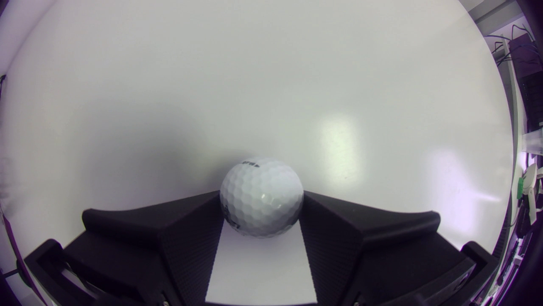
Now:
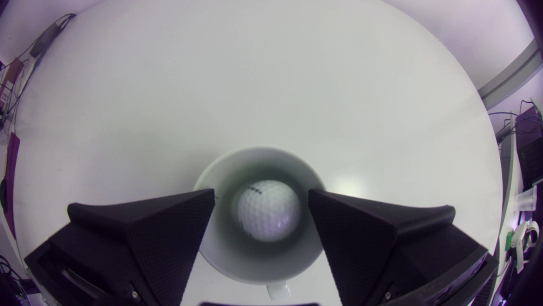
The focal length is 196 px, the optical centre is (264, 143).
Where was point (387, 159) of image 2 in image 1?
[349, 173]
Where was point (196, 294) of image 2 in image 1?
out of view
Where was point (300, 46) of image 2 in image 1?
[166, 16]
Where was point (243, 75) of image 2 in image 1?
[99, 106]
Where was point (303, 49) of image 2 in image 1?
[170, 20]
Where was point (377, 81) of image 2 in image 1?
[313, 22]
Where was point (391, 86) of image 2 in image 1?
[344, 24]
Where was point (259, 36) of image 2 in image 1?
[115, 32]
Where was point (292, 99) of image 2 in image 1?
[155, 120]
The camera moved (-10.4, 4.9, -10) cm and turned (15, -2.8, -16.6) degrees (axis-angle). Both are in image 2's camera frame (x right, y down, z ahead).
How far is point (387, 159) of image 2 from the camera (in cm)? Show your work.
Same point in image 1: (349, 173)
Lens distortion: too large to triangulate
Depth ≈ 21.3 cm
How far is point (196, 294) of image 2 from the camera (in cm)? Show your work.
Same point in image 1: out of view, so can't triangulate
Depth ≈ 16.2 cm
